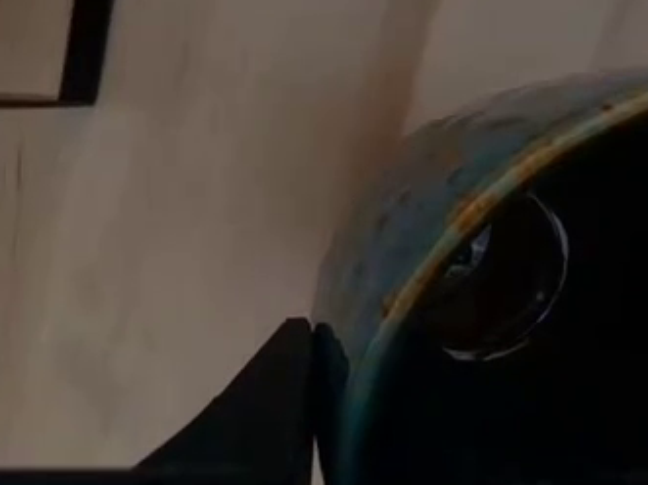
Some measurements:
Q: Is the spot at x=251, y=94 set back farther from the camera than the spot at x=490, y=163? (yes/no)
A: Yes.
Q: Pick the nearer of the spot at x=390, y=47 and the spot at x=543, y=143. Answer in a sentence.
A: In this photo, of the spot at x=390, y=47 and the spot at x=543, y=143, the one closer to the camera is the spot at x=543, y=143.
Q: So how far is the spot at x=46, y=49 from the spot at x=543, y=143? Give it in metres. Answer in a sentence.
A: The direct distance between the spot at x=46, y=49 and the spot at x=543, y=143 works out to 0.160 metres.
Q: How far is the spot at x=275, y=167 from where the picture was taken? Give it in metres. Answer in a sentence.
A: Measured from the camera, the spot at x=275, y=167 is 0.190 metres away.
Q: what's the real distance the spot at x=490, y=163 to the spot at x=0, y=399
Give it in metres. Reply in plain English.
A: Straight-line distance, the spot at x=490, y=163 to the spot at x=0, y=399: 0.192 metres.
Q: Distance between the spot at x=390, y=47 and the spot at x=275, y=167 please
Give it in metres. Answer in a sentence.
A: Going straight from the spot at x=390, y=47 to the spot at x=275, y=167 covers 0.048 metres.
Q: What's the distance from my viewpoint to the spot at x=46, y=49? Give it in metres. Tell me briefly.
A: The spot at x=46, y=49 is at a depth of 0.181 metres.
